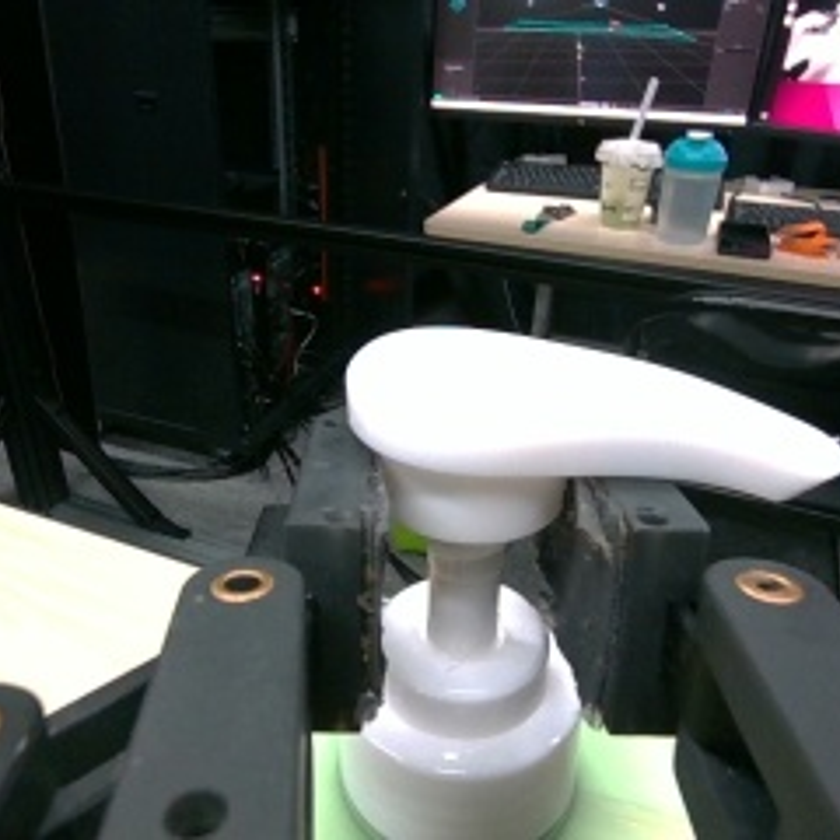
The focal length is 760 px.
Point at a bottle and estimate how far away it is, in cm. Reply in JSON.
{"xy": [694, 166], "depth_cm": 109.7}
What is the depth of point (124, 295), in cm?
171.2
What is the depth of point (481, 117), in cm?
152.3
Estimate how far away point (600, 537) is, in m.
0.082
